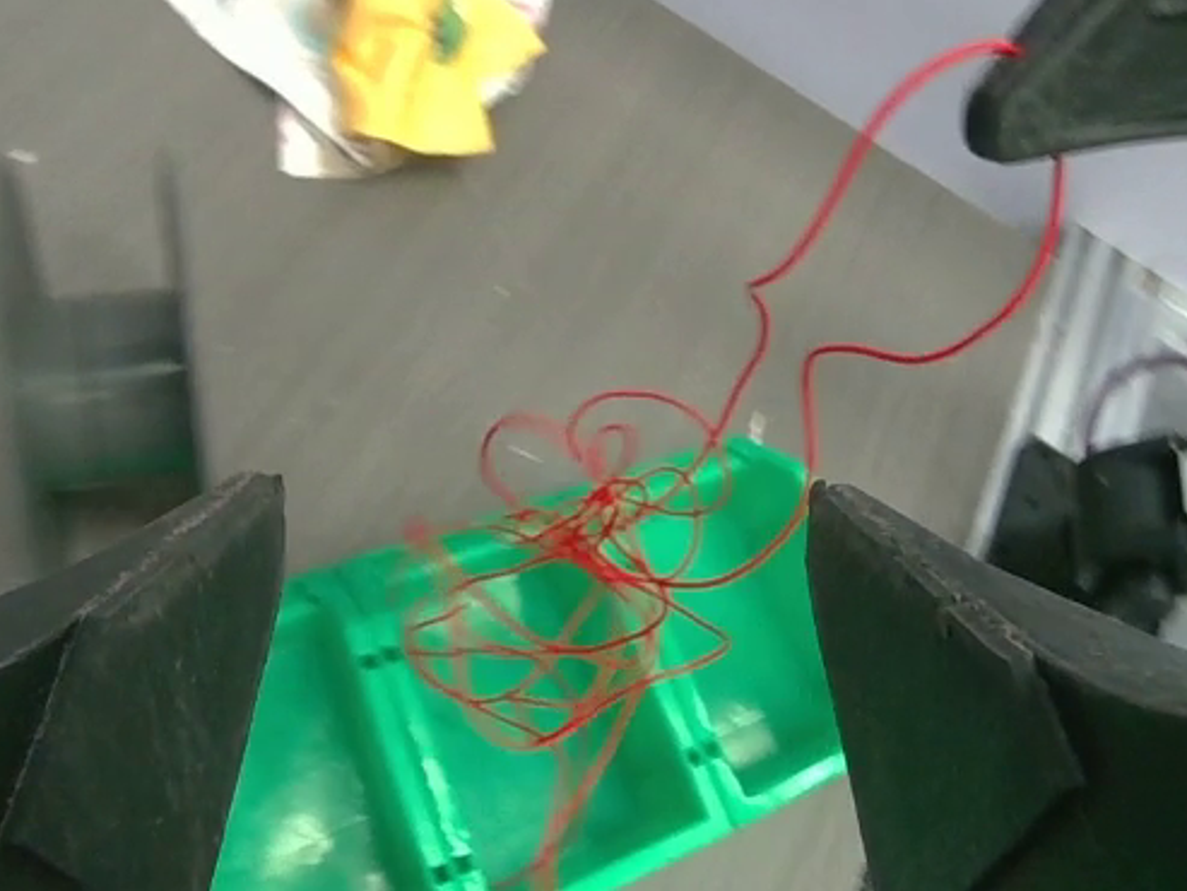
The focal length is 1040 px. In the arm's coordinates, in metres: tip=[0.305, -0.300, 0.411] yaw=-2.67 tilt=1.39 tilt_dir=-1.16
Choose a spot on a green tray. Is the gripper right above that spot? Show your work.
Green tray: at (391, 812)
Spot straight below the gripper: (320, 808)
Offset right in the image ≈ 0.026 m
Offset up in the image ≈ -0.006 m
Image right, in the arm's axes = (cos(yaw), sin(yaw)) = (cos(-2.67), sin(-2.67)) = (-0.891, -0.454)
Image up, in the arm's axes = (-sin(yaw), cos(yaw)) = (0.454, -0.891)
Move = offset right × image right + offset up × image up = 0.026 × (-0.891, -0.454) + (-0.006) × (0.454, -0.891) = (-0.026, -0.006) m
Goal = tip + move = (0.305, -0.300) + (-0.026, -0.006) = (0.279, -0.306) m
Length of the move = √((-0.026)² + (-0.006)²) = 0.027 m
Lined up (within 0.02 m)? 0.027 ≥ 0.02, so no
